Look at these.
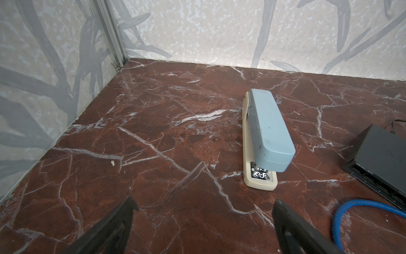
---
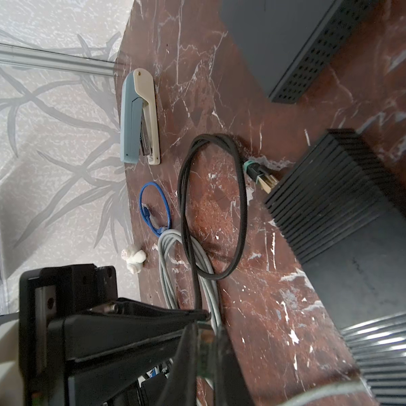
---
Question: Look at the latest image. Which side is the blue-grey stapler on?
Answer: left

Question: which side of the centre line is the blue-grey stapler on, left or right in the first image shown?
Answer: right

